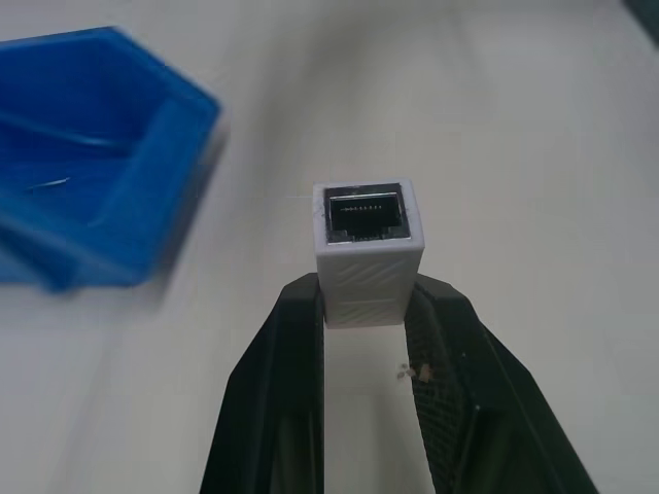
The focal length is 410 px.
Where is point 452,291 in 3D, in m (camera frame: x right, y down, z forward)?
(0.025, 0.009, 0.084)

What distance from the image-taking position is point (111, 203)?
0.548ft

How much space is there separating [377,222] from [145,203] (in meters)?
0.14

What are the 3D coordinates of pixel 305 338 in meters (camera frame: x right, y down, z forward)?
(-0.004, 0.015, 0.071)

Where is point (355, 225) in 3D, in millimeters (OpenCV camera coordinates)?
(5, -5, 81)

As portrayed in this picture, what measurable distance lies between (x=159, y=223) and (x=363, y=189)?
13.3cm

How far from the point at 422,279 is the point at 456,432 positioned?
0.04 m

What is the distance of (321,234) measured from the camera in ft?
0.26

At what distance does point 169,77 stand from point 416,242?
187 millimetres

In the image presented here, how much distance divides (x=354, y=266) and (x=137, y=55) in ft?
0.62

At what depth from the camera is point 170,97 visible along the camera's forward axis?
8.24 inches

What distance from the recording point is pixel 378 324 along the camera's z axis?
10.0 centimetres

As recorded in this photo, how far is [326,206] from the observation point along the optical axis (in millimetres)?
82

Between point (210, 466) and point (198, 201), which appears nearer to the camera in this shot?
point (210, 466)

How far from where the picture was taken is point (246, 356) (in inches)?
2.70

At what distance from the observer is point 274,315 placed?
0.255 ft

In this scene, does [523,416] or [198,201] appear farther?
[198,201]

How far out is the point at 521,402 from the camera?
61 millimetres

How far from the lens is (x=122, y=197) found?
171mm

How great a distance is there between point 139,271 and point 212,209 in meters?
0.06
